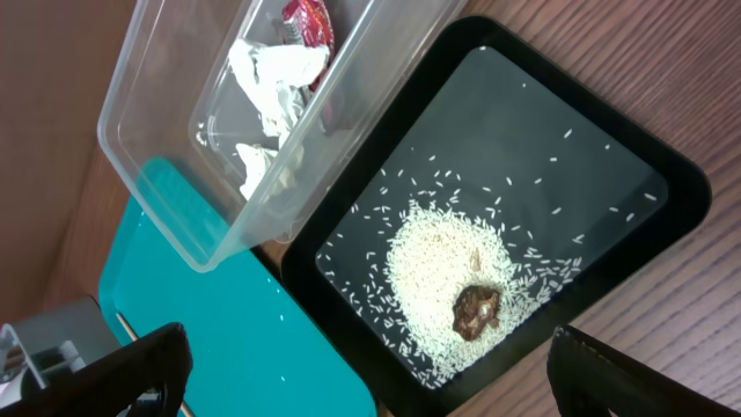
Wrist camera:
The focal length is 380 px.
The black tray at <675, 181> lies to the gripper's right.
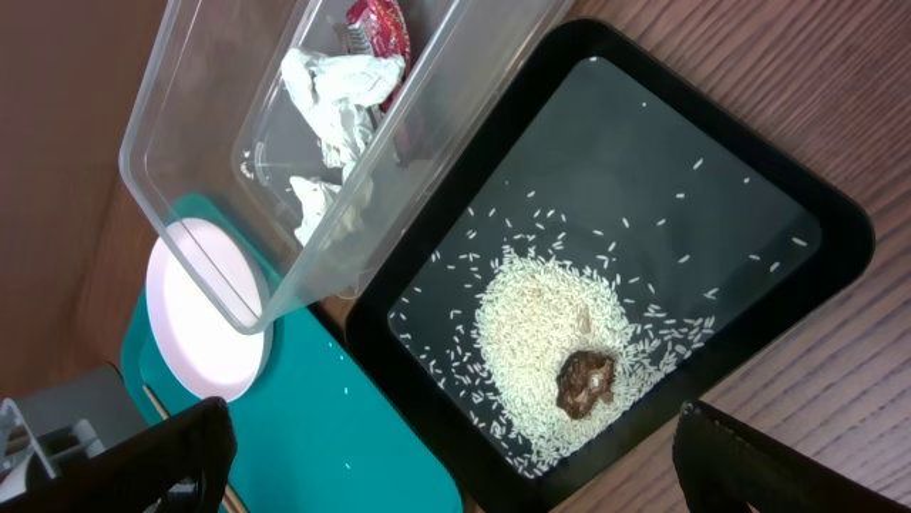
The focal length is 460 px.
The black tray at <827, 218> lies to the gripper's right.
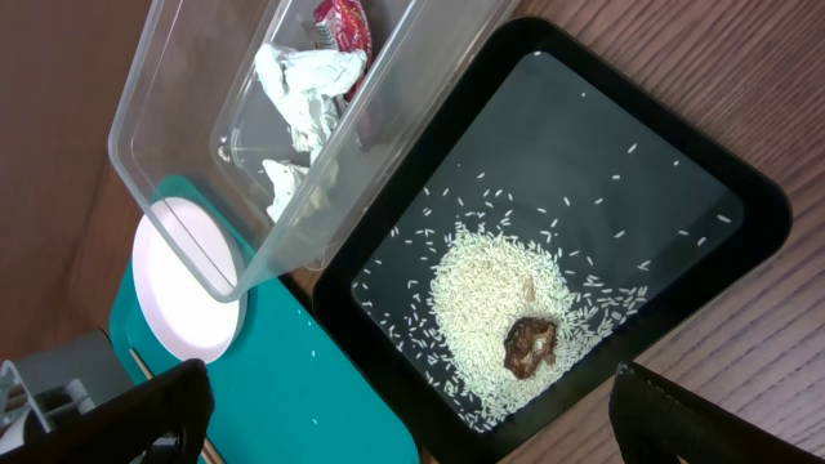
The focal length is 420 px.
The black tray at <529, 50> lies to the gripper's right.
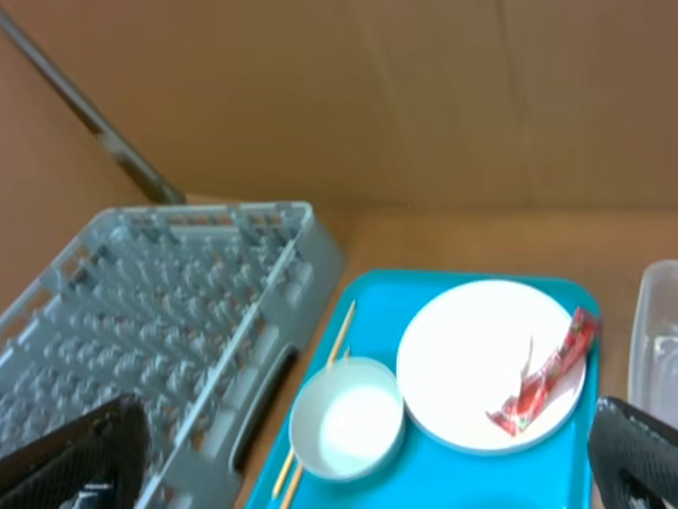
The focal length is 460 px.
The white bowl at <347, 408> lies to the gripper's left.
